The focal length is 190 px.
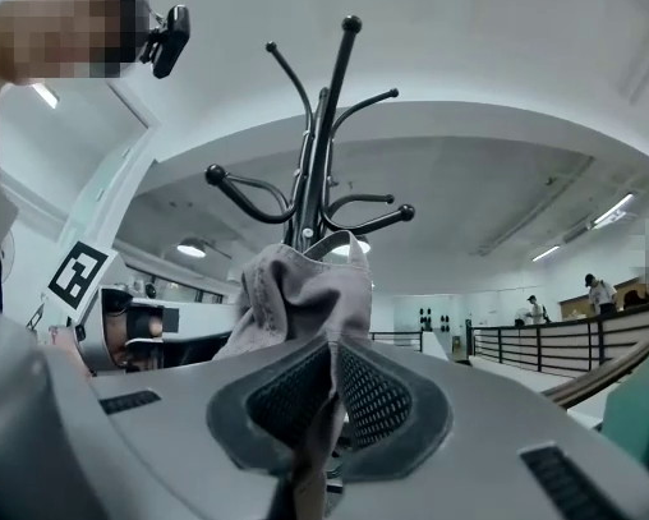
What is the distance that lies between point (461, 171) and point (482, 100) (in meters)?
2.33

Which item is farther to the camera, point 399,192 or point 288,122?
point 399,192

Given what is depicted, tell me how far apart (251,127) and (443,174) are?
9.207 ft

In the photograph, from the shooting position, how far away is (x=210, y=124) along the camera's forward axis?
96.1 cm

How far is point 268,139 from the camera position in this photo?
34.85 inches

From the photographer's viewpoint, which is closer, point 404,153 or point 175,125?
point 175,125

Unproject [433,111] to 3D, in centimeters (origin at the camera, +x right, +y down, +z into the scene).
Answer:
(49.0, -65.9, 64.5)

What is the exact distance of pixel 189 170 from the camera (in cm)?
109.1

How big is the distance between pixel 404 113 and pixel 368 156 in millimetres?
1828

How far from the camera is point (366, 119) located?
74.4 cm

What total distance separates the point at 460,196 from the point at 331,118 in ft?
11.98

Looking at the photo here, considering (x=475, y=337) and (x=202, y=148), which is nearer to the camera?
(x=202, y=148)

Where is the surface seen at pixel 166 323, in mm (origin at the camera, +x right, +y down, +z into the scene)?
(-120, 51, 123)

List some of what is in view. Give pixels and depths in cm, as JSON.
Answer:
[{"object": "rack", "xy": [313, 171], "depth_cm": 22.6}]

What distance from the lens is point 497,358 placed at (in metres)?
3.22

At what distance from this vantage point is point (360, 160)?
94.77 inches

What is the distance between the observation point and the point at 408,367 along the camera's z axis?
0.07 meters

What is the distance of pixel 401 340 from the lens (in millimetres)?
5594
